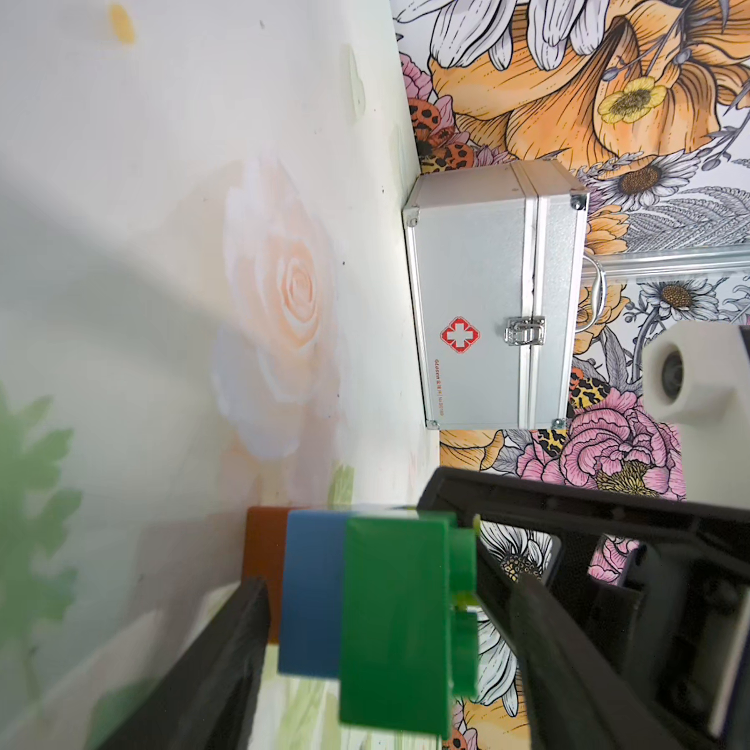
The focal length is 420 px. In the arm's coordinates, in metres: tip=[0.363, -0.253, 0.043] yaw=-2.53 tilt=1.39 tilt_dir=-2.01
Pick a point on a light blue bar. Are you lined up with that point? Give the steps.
Light blue bar: pixel (314, 595)
Where the gripper would land, going straight down: (394, 601)
Gap right in the image ≈ -0.016 m
Gap up in the image ≈ 0.007 m
Image right, in the arm's axes = (cos(yaw), sin(yaw)) = (cos(-2.53), sin(-2.53)) = (-0.819, -0.574)
Image up, in the arm's axes = (-sin(yaw), cos(yaw)) = (0.574, -0.819)
Move = gap right × image right + gap up × image up = -0.016 × (-0.819, -0.574) + 0.007 × (0.574, -0.819) = (0.017, 0.003) m
New position = tip + move = (0.363, -0.253) + (0.017, 0.003) = (0.380, -0.250) m
Distance to move = √(0.017² + 0.003²) = 0.017 m
Lined up (within 0.02 m)? 0.017 < 0.02, so yes
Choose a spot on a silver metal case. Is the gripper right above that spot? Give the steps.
Silver metal case: pixel (489, 298)
Where the gripper would land, going straight down: (394, 601)
Gap right in the image ≈ 0.329 m
Gap up in the image ≈ 0.125 m
Image right, in the arm's axes = (cos(yaw), sin(yaw)) = (cos(-2.53), sin(-2.53)) = (-0.819, -0.574)
Image up, in the arm's axes = (-sin(yaw), cos(yaw)) = (0.574, -0.819)
Move = gap right × image right + gap up × image up = 0.329 × (-0.819, -0.574) + 0.125 × (0.574, -0.819) = (-0.198, -0.291) m
New position = tip + move = (0.363, -0.253) + (-0.198, -0.291) = (0.165, -0.544) m
Distance to move = √((-0.198)² + (-0.291)²) = 0.352 m
Lined up (within 0.02 m)? 0.352 ≥ 0.02, so no
